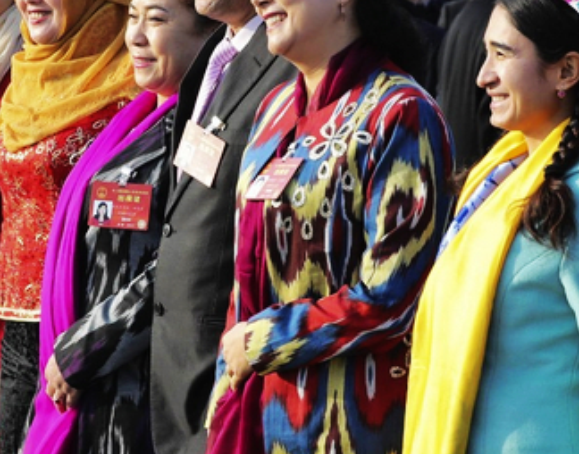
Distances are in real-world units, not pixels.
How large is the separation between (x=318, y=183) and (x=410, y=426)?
49cm

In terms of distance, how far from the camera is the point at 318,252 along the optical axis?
7.11 meters

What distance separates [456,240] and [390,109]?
320 mm

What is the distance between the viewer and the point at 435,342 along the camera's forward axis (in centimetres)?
678

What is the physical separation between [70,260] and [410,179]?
1.73 meters

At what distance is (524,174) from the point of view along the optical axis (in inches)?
268

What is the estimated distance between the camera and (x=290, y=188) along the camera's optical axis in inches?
281

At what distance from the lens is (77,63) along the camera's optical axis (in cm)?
913

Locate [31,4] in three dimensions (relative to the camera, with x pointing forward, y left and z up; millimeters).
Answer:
(9176, 605, 521)

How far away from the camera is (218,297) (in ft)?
25.4

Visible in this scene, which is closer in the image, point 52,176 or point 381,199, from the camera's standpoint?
point 381,199

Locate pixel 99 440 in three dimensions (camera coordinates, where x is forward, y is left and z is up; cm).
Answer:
(843, 41, -46)

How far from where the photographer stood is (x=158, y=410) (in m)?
7.93

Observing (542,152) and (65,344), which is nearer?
(542,152)

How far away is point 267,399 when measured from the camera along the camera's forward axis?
23.6 feet

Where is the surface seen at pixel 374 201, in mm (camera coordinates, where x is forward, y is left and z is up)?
(6997, -152, 46)

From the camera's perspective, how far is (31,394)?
907cm

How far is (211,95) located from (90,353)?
61 centimetres

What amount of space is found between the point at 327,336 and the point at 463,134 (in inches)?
369

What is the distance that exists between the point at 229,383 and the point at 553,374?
0.80 m
